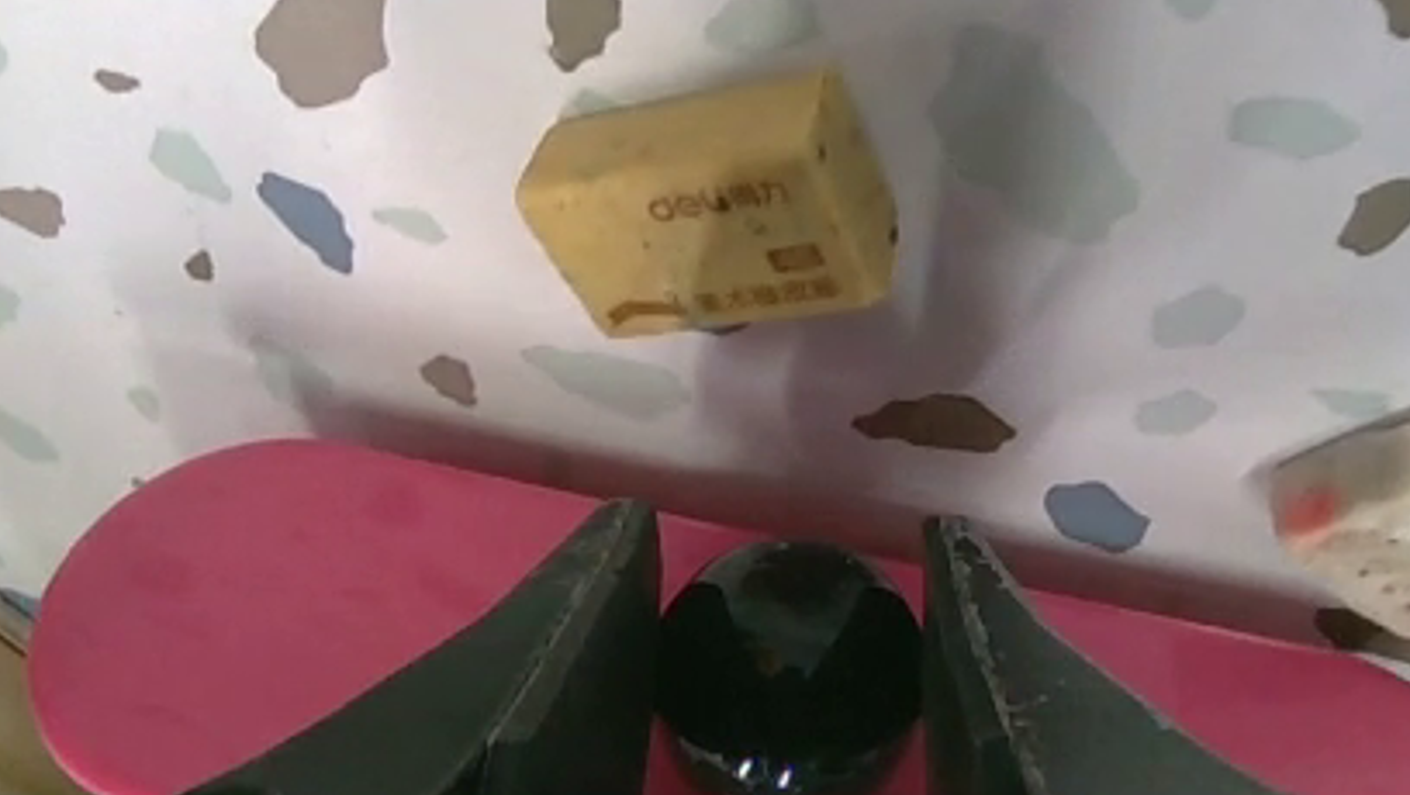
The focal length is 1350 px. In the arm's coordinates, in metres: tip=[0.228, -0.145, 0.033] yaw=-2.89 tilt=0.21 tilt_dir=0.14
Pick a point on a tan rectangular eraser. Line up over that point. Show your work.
Tan rectangular eraser: at (706, 202)
Where the gripper would land: (790, 527)
Offset right in the image ~ -0.010 m
Offset up in the image ~ 0.039 m
Image right, in the arm's axes = (cos(yaw), sin(yaw)) = (cos(-2.89), sin(-2.89)) = (-0.969, -0.249)
Image up, in the arm's axes = (-sin(yaw), cos(yaw)) = (0.249, -0.969)
Move = offset right * image right + offset up * image up = -0.010 * (-0.969, -0.249) + 0.039 * (0.249, -0.969) = (0.019, -0.035) m
Goal = tip + move = (0.228, -0.145) + (0.019, -0.035) = (0.247, -0.180) m
Distance to move = sqrt(0.019**2 + (-0.035)**2) = 0.040 m
Lined up to begin with (within 0.02 m)? 0.040 >= 0.02, so no
